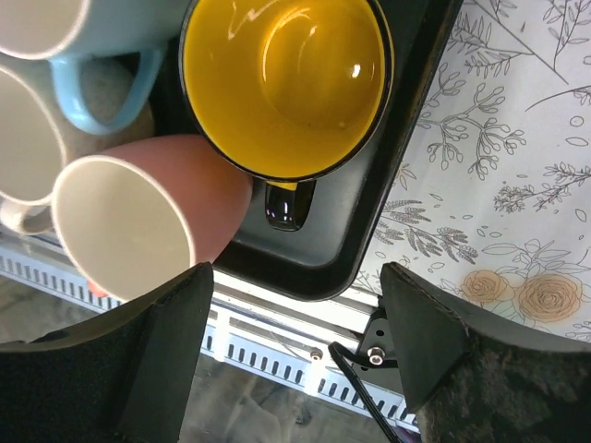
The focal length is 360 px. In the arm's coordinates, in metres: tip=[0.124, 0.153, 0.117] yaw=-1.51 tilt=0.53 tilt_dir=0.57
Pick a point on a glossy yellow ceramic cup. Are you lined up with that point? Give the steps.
Glossy yellow ceramic cup: pixel (286, 77)
Spot straight below the gripper: (343, 190)
Gap right in the image ≈ -0.037 m
Gap up in the image ≈ 0.071 m
Image right, in the arm's axes = (cos(yaw), sin(yaw)) = (cos(-1.51), sin(-1.51)) = (0.061, -0.998)
Image up, in the arm's axes = (-sin(yaw), cos(yaw)) = (0.998, 0.061)
Move = gap right × image right + gap up × image up = -0.037 × (0.061, -0.998) + 0.071 × (0.998, 0.061) = (0.069, 0.041) m
New position = tip + move = (0.124, 0.153) + (0.069, 0.041) = (0.193, 0.194) m
Distance to move = √(0.069² + 0.041²) = 0.080 m
Lined up (within 0.02 m)? 0.080 ≥ 0.02, so no
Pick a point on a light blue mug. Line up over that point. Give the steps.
Light blue mug: pixel (66, 32)
Spot straight below the gripper: (343, 190)
Gap right in the image ≈ -0.095 m
Gap up in the image ≈ 0.091 m
Image right, in the arm's axes = (cos(yaw), sin(yaw)) = (cos(-1.51), sin(-1.51)) = (0.061, -0.998)
Image up, in the arm's axes = (-sin(yaw), cos(yaw)) = (0.998, 0.061)
Move = gap right × image right + gap up × image up = -0.095 × (0.061, -0.998) + 0.091 × (0.998, 0.061) = (0.085, 0.100) m
New position = tip + move = (0.124, 0.153) + (0.085, 0.100) = (0.209, 0.253) m
Distance to move = √(0.085² + 0.100²) = 0.131 m
Lined up already (within 0.02 m)? 0.131 ≥ 0.02, so no
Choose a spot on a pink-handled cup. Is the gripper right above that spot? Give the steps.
Pink-handled cup: pixel (150, 208)
Spot straight below the gripper: (343, 190)
Gap right in the image ≈ -0.108 m
Gap up in the image ≈ -0.001 m
Image right, in the arm's axes = (cos(yaw), sin(yaw)) = (cos(-1.51), sin(-1.51)) = (0.061, -0.998)
Image up, in the arm's axes = (-sin(yaw), cos(yaw)) = (0.998, 0.061)
Move = gap right × image right + gap up × image up = -0.108 × (0.061, -0.998) + (-0.001) × (0.998, 0.061) = (-0.008, 0.108) m
New position = tip + move = (0.124, 0.153) + (-0.008, 0.108) = (0.116, 0.261) m
Distance to move = √((-0.008)² + 0.108²) = 0.108 m
Lined up (within 0.02 m)? 0.108 ≥ 0.02, so no
